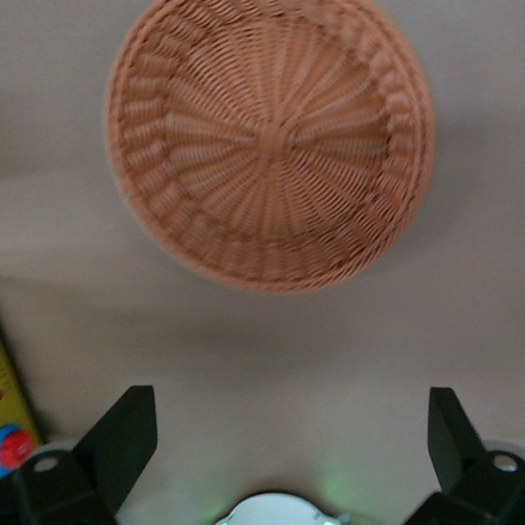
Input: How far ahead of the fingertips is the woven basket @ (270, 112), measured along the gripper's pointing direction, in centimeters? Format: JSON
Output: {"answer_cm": 30.2}
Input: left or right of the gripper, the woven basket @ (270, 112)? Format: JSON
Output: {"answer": "left"}
